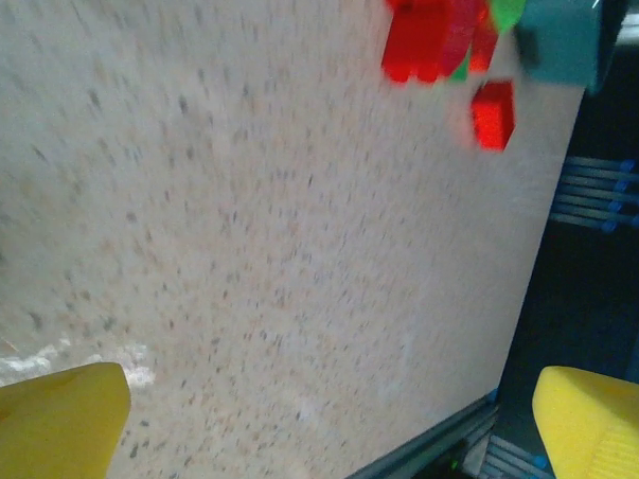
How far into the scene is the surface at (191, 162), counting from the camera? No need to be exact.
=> 6 inches
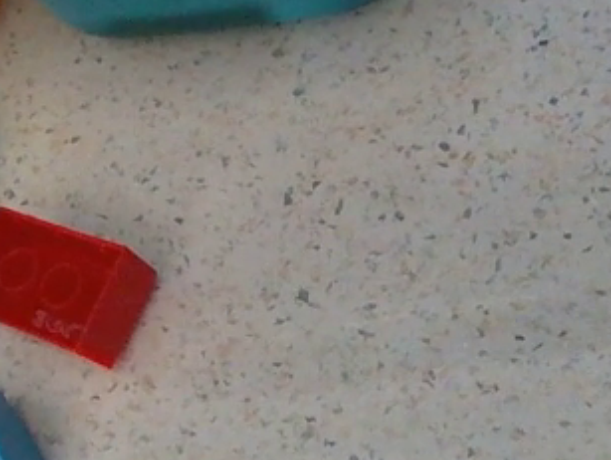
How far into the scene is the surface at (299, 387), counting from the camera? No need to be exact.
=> 8 inches
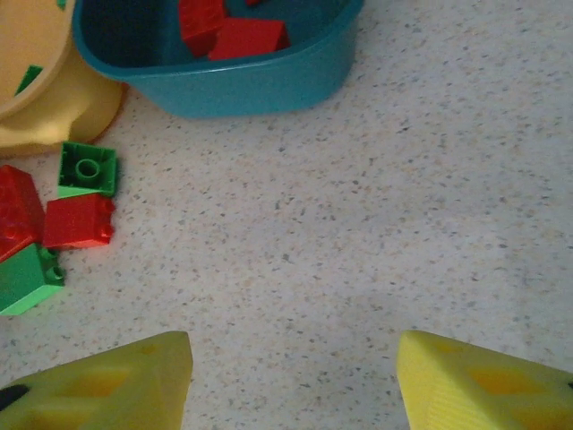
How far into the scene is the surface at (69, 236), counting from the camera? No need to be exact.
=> 9 inches
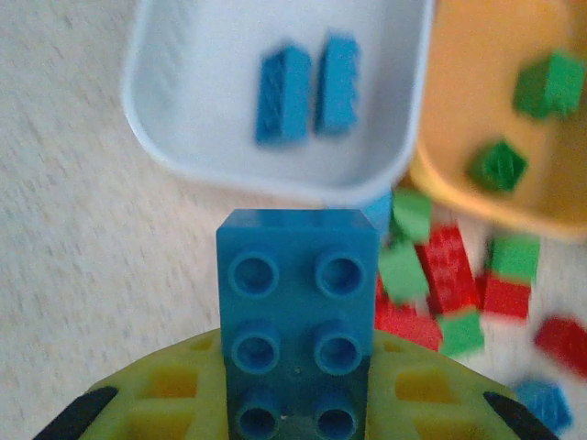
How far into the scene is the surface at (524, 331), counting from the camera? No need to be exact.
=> 11 inches
